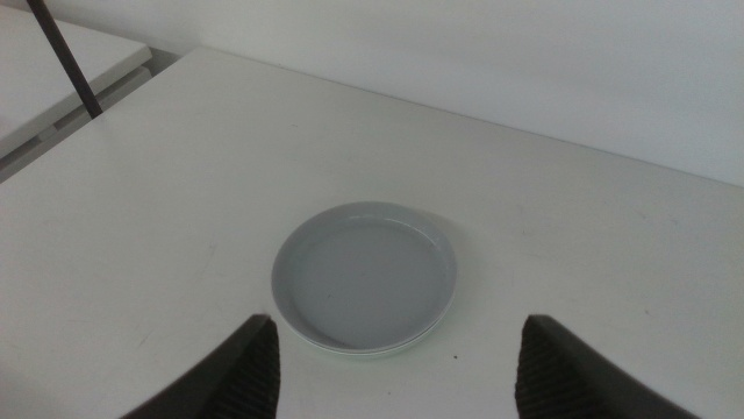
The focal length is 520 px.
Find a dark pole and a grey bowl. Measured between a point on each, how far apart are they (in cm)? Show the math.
Dark pole: pixel (65, 54), depth ≈ 71.9 cm
Grey bowl: pixel (365, 265), depth ≈ 54.8 cm
Gap in the image plane ≈ 49.0 cm
Depth gap = 71.9 - 54.8 = 17.1 cm
Straight-line distance = √(gap in the image plane² + depth gap²) = √(49.0² + 17.1²) = 51.9 cm
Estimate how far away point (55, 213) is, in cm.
64.3
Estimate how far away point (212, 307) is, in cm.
52.9
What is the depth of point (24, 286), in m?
0.565
